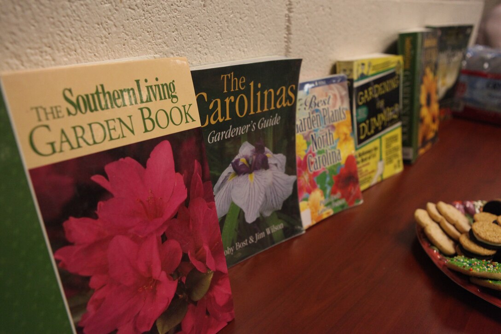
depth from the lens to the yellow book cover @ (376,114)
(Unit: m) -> 0.910 m from the camera.
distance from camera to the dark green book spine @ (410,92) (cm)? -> The depth is 99.2 cm.
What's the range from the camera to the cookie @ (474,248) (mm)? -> The depth is 668 mm.
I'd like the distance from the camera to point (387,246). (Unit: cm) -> I'd say 74.4 cm.
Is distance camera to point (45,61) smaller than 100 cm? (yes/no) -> yes
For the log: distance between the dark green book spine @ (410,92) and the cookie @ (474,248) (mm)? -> It comes to 415 mm.
